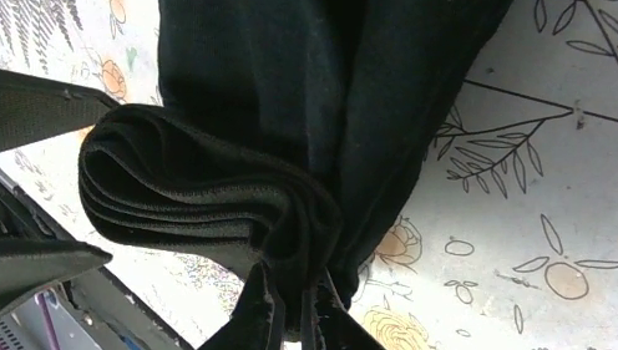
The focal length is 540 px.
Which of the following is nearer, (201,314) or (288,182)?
(288,182)

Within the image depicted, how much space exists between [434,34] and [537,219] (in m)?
0.05

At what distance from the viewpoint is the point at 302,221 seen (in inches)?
4.86

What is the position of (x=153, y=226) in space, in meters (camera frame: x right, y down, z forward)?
(-0.041, 0.013, 0.140)

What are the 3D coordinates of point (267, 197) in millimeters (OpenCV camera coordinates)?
(-10, 5, 128)

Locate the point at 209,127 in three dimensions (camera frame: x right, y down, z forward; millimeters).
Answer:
(-26, -12, 141)

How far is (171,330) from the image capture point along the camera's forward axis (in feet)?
1.03

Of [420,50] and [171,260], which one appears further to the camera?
[171,260]

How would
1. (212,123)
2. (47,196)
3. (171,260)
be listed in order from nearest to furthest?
(212,123) → (171,260) → (47,196)

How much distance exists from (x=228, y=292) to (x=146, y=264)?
3.07 inches

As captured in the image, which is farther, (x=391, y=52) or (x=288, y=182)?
(x=288, y=182)

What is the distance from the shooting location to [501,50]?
0.343ft

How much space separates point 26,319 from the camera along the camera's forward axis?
0.69 meters

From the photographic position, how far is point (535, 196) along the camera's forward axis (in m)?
0.11

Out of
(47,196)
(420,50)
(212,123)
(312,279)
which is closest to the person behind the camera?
(420,50)

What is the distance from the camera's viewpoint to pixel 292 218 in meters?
0.12

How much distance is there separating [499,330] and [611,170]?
0.05 metres

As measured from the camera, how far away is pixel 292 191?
0.412ft

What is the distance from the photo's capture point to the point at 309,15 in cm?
11.2

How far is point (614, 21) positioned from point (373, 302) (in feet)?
0.34

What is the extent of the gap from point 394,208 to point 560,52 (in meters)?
0.05

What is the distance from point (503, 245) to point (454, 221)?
13 millimetres

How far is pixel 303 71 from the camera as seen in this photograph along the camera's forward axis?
0.417ft
